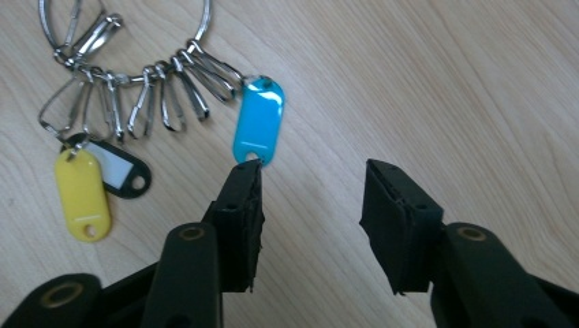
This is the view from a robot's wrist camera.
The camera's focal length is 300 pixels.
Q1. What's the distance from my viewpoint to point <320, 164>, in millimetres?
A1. 160 mm

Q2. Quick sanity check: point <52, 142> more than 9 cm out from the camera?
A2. yes

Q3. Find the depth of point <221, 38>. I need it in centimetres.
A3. 16.0 cm

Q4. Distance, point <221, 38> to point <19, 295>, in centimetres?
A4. 16.4 cm

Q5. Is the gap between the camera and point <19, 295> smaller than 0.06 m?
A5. no

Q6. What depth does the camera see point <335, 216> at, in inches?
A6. 6.3 in

